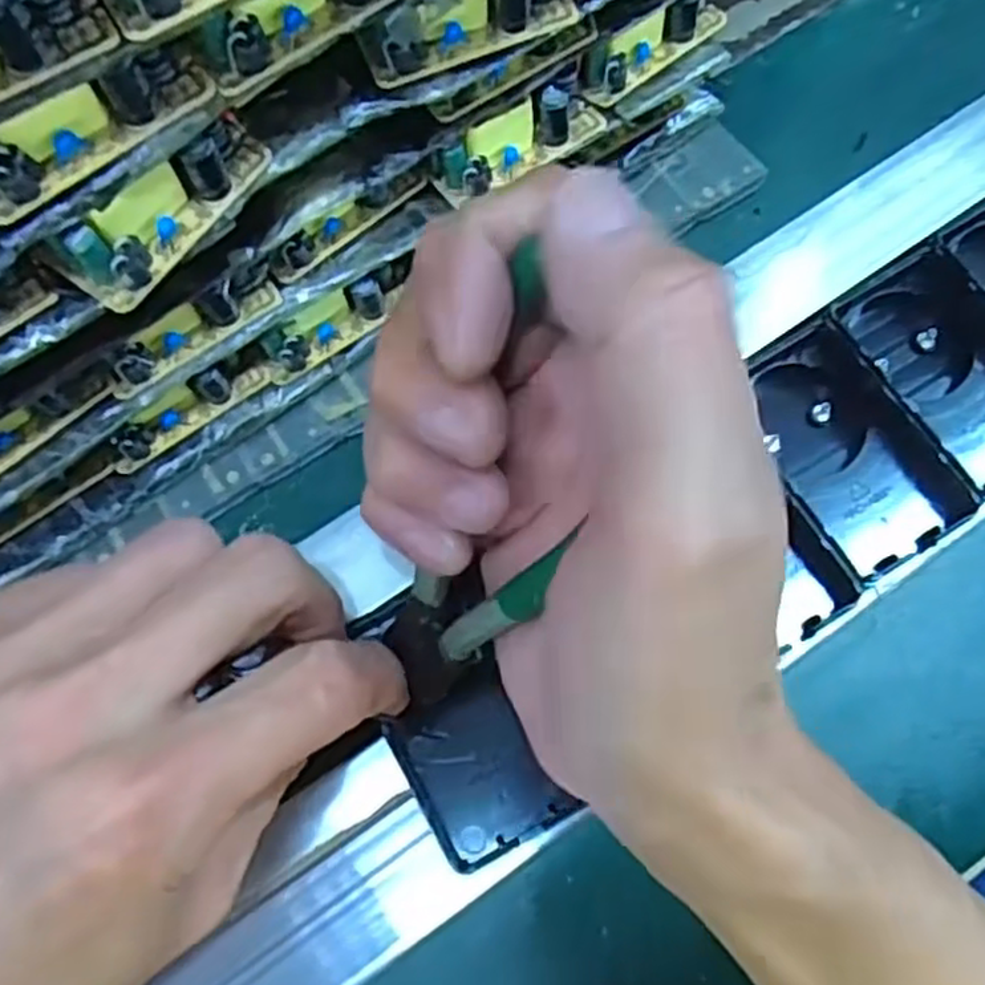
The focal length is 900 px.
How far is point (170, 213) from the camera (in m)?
0.233
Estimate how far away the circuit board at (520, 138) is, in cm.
31.2
